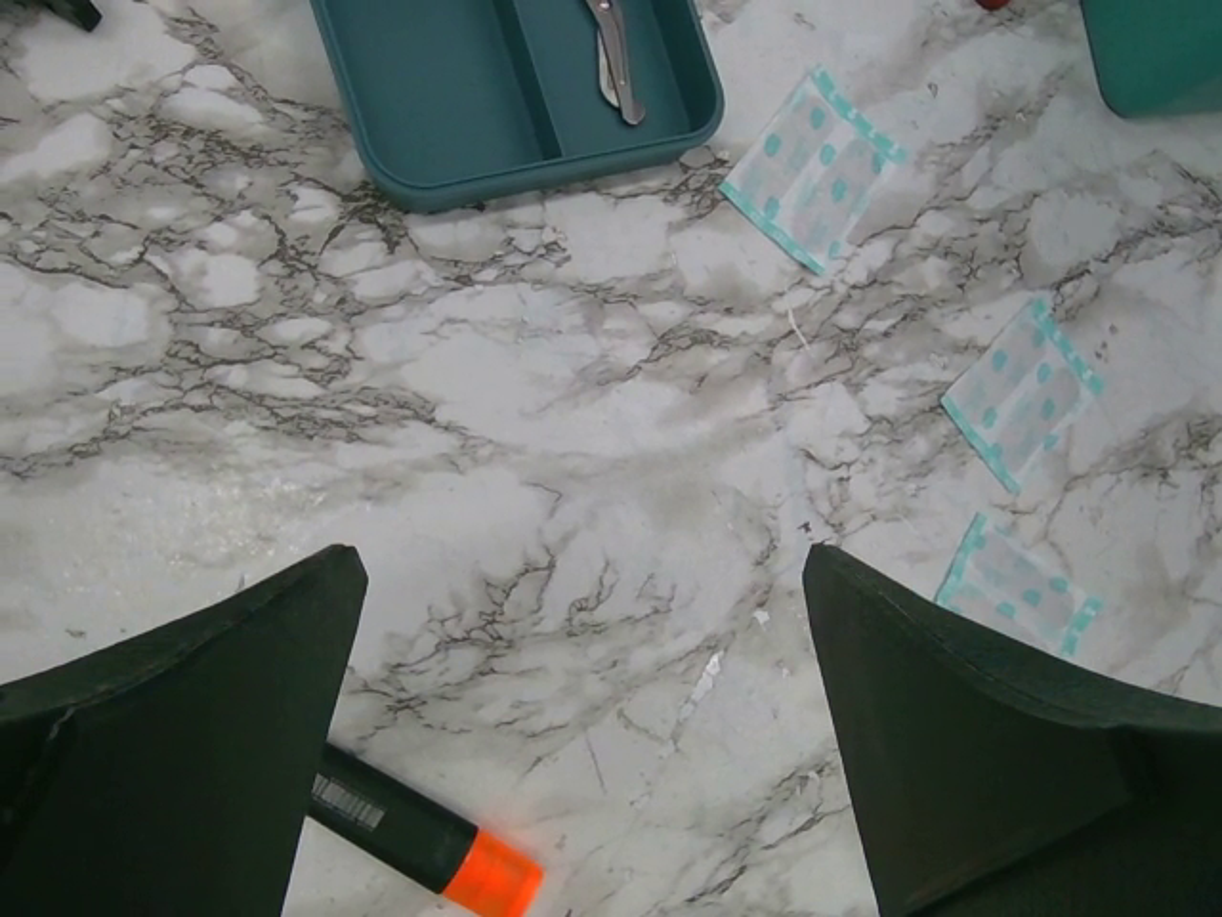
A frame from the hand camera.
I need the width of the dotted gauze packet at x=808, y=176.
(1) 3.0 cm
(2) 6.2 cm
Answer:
(2) 6.2 cm
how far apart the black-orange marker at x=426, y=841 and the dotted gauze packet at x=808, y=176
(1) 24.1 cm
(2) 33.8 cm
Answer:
(2) 33.8 cm
